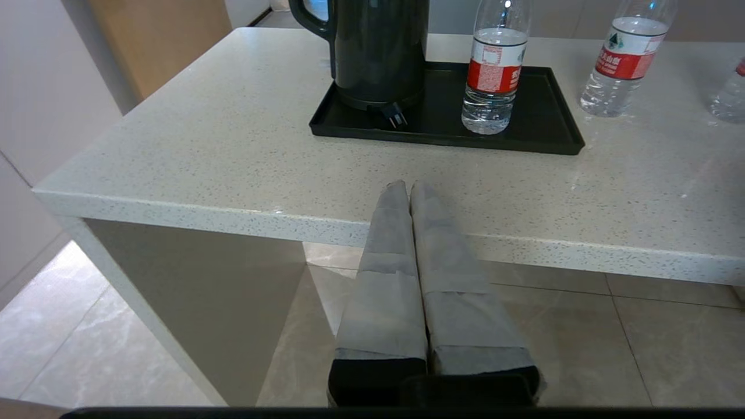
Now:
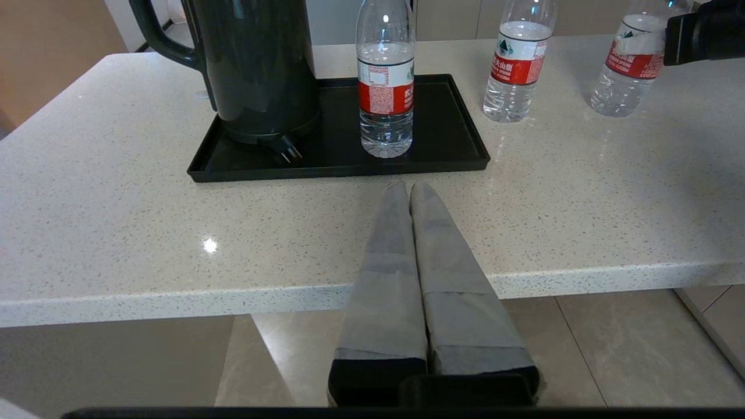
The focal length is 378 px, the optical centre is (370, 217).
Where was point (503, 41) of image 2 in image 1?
[614, 34]
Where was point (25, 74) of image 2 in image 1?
[154, 45]
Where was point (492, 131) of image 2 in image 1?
[588, 123]
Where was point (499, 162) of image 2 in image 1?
[592, 151]
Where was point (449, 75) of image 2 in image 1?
[549, 69]
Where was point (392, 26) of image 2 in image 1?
[512, 10]
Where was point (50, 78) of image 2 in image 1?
[171, 51]
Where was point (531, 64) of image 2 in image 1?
[640, 59]
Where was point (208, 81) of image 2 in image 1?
[333, 54]
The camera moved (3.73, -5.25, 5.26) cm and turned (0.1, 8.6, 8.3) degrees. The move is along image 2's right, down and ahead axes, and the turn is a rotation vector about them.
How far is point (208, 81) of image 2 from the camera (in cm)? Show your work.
Match in image 1: (333, 54)
Lens distortion: small
Without the rotation = (333, 54) rotated by (-0.1, -8.6, -8.3) degrees = (251, 61)
Disparity in x = 251 - 208 = 43 px
Pixels from centre = 251 - 370 = -119 px
Depth = (focal length * move right - pixels from centre * move ahead) / disparity = (378 * 3.73 - (-119) * 5.26) / 43 = (1409.94 - (-625.94)) / 43 = 2035.88 / 43 = 47.3 cm
